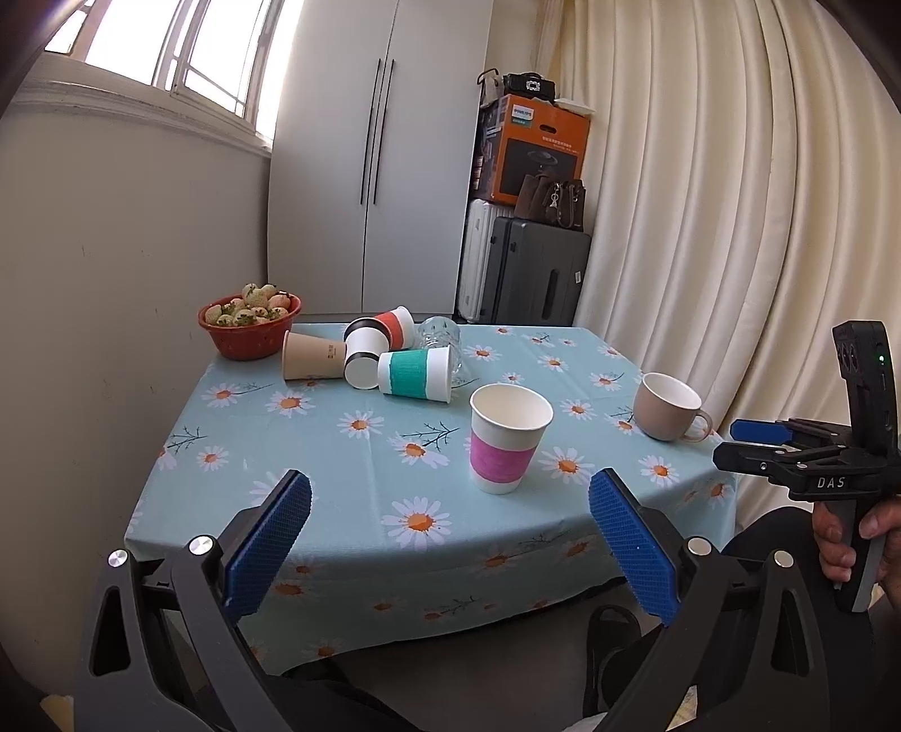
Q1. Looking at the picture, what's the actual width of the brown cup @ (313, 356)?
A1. About 59 mm

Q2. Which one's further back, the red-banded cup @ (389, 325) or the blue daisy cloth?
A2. The red-banded cup

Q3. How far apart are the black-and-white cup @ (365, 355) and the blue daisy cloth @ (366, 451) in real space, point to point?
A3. About 136 mm

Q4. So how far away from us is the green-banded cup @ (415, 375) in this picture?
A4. About 433 mm

